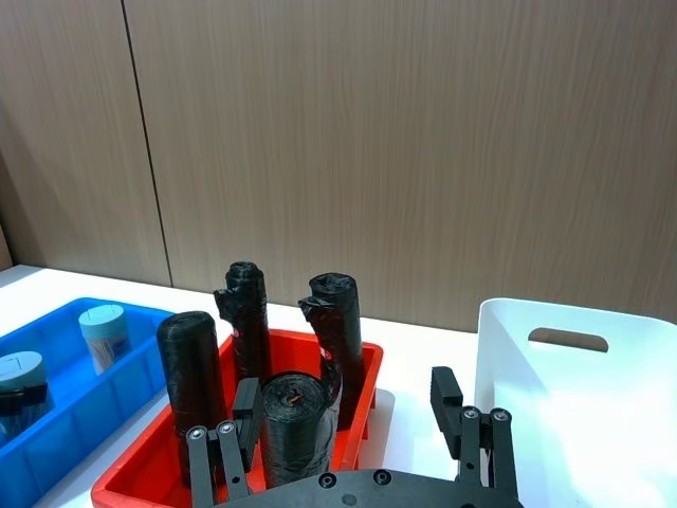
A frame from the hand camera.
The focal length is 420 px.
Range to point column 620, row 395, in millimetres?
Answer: 447 mm.
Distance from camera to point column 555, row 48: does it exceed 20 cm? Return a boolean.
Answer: True
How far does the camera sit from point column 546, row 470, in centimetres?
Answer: 39.1 cm.
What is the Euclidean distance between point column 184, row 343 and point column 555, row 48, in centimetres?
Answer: 49.0 cm.
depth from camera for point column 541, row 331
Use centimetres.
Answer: 58.3 cm.
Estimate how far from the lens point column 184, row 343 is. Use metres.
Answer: 0.315 m.
